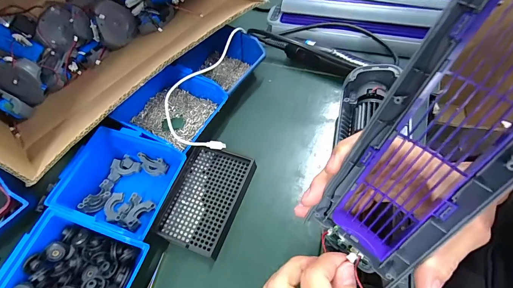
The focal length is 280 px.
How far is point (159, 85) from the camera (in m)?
0.395
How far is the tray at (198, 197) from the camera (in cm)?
37.7
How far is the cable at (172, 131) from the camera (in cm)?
40.9
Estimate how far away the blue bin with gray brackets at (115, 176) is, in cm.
37.0
